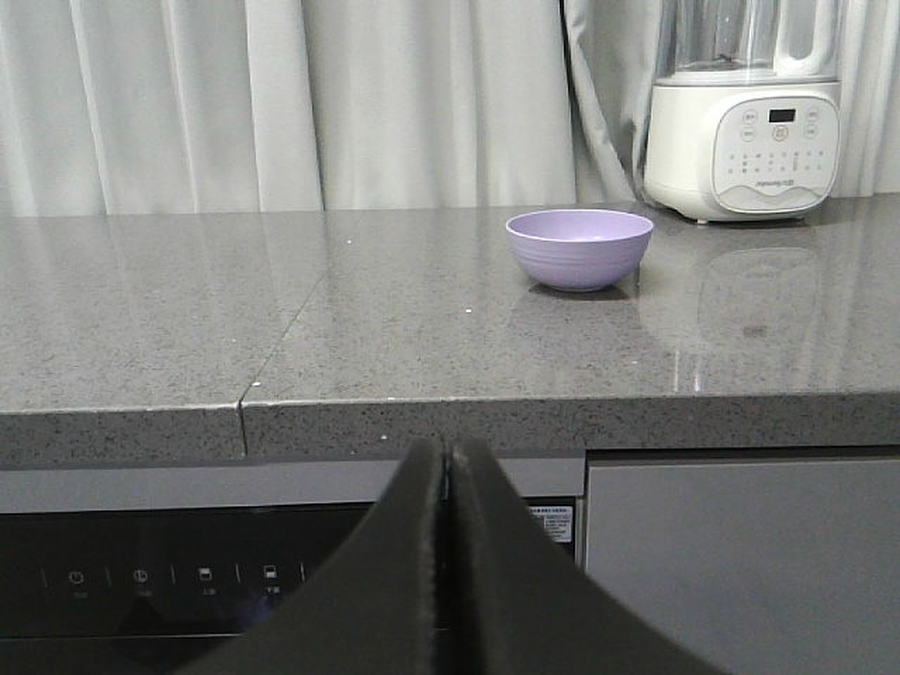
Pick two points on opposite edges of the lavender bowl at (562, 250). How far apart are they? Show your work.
Real span: about 11.4 cm
Opposite edges: (513, 250), (644, 250)
Span in the image = 644 - 513 = 131 px
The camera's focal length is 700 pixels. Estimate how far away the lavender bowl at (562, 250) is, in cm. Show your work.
Distance = focal length * real span / span in the image = 700 * 11.4 / 131 = 60.9 cm
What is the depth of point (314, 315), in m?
0.614
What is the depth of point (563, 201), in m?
1.060
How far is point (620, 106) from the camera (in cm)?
104.4
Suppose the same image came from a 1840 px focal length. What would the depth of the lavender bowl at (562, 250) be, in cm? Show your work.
Distance = focal length * real span / span in the image = 1840 * 11.4 / 131 = 160.1 cm
